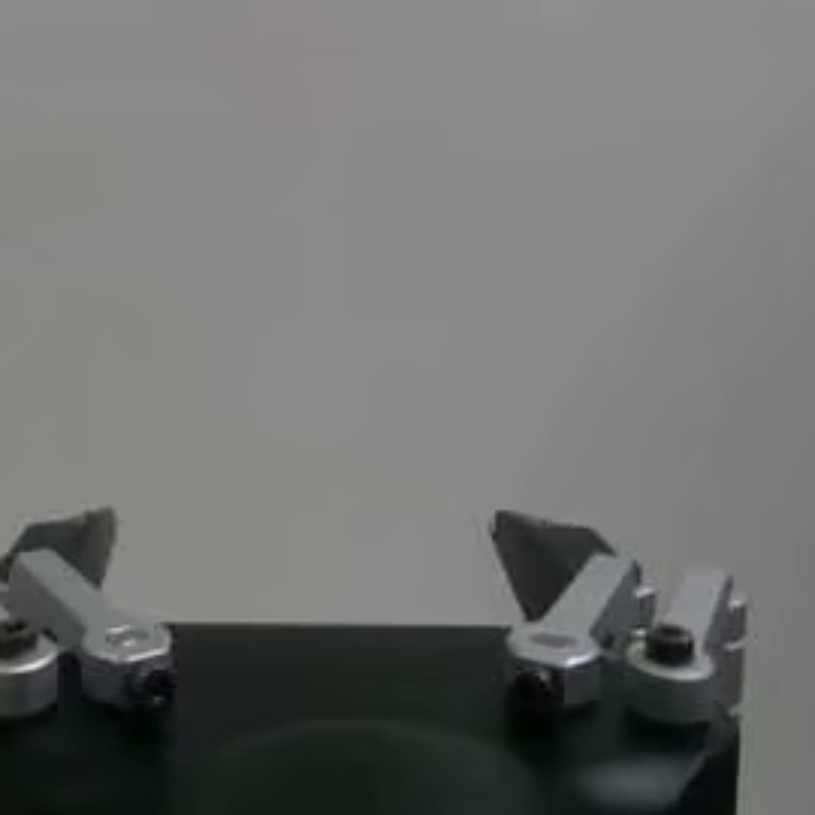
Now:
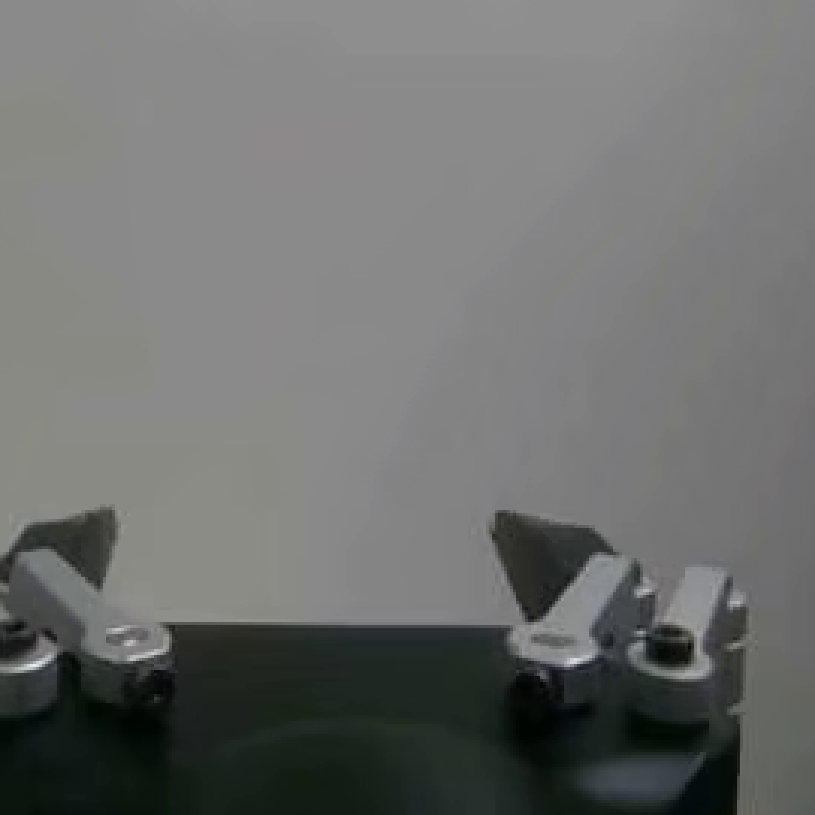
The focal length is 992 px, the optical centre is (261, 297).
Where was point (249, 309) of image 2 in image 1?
[390, 331]
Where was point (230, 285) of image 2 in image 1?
[370, 305]
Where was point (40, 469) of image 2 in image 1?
[171, 502]
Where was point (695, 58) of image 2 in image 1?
out of view
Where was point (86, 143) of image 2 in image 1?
[212, 156]
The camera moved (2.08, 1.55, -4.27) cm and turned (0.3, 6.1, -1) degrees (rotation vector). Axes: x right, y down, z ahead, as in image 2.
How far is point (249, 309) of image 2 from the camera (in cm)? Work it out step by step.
Same point in image 1: (390, 331)
Lens distortion: small
With the camera's turn undone = (390, 331) rotated by (-0.3, -6.1, 1) degrees = (283, 337)
Parallax in x = 283 - 249 = 34 px
Pixels from centre = 283 - 261 = 22 px
Depth = (focal length * move right - pixels from centre * move ahead) / parallax = (992 * 2.08 - 22 * (-4.27)) / 34 = (2063.36 - (-93.94)) / 34 = 2157.3 / 34 = 63.5 cm
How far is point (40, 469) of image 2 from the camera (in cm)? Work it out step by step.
Same point in image 1: (171, 502)
Lens distortion: small
With the camera's turn undone = (171, 502) rotated by (-0.3, -6.1, 1) degrees = (59, 508)
Parallax in y = 508 - 469 = 39 px
Pixels from centre = 508 - 297 = 211 px
Depth = (focal length * move down - pixels from centre * move ahead) / parallax = (992 * 1.55 - 211 * (-4.27)) / 39 = (1537.6 - (-900.97)) / 39 = 2438.57 / 39 = 62.5 cm
